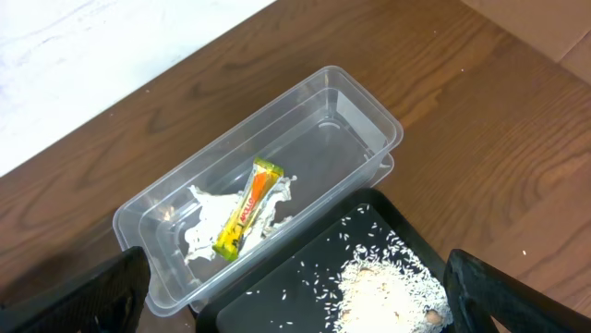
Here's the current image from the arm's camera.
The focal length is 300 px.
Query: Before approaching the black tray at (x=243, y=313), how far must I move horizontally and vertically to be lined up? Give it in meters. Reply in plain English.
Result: Move 0.063 m left and 0.247 m down to align with the black tray at (x=243, y=313).
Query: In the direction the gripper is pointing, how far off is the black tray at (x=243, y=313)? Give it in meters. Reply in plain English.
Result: Roughly 0.188 m ahead of the tips.
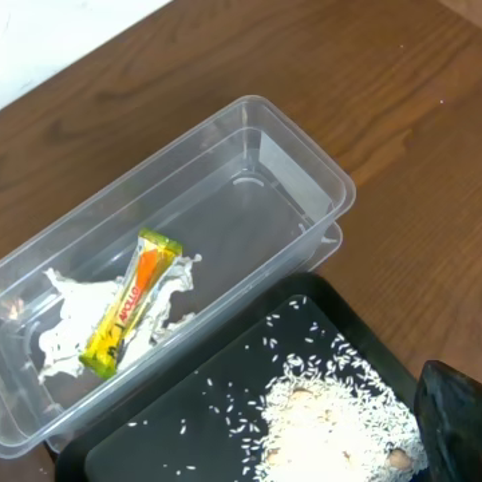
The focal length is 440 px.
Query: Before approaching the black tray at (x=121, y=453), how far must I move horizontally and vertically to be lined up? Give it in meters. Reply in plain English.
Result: Move 0.065 m left and 0.247 m down to align with the black tray at (x=121, y=453).
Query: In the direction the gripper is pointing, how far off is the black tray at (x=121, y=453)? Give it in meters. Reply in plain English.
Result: Roughly 0.188 m ahead of the tips.
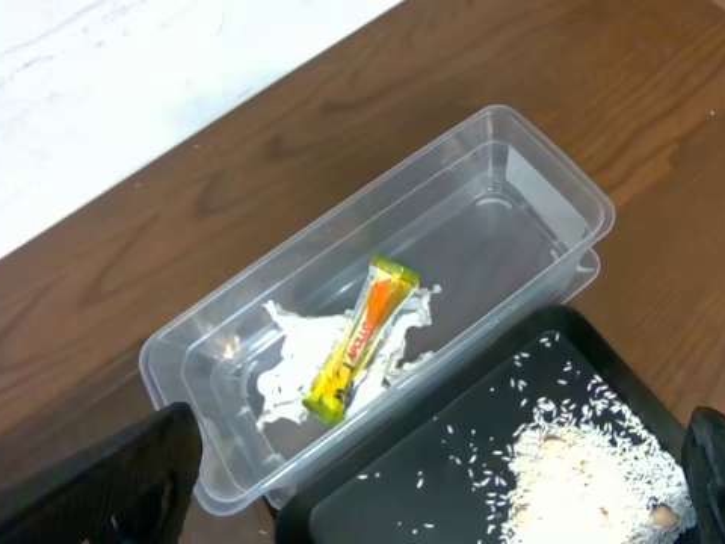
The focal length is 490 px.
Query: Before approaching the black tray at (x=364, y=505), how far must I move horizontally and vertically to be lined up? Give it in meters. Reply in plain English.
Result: Move 0.055 m left and 0.243 m down to align with the black tray at (x=364, y=505).
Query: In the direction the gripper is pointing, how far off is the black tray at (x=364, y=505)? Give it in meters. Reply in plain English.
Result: Roughly 0.190 m ahead of the tips.
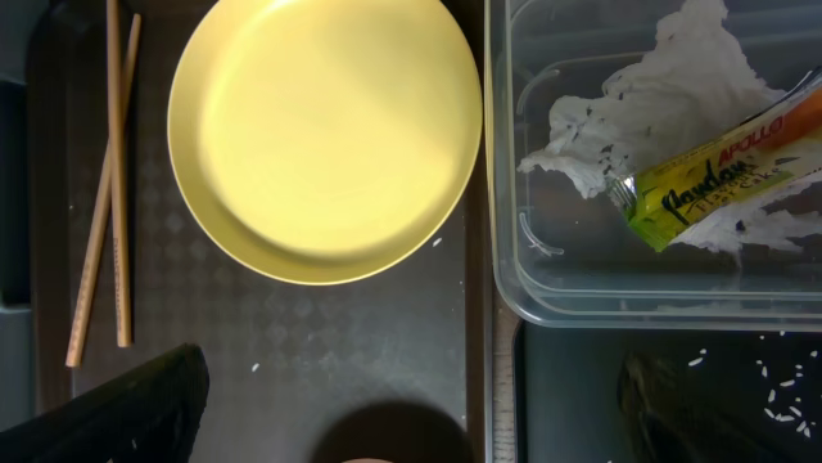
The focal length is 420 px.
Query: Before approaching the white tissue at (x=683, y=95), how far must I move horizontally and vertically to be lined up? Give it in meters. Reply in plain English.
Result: Move 0.134 m right and 0.047 m up to align with the white tissue at (x=683, y=95).
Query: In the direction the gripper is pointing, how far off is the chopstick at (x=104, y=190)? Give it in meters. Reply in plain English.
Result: Roughly 0.186 m ahead of the tips.
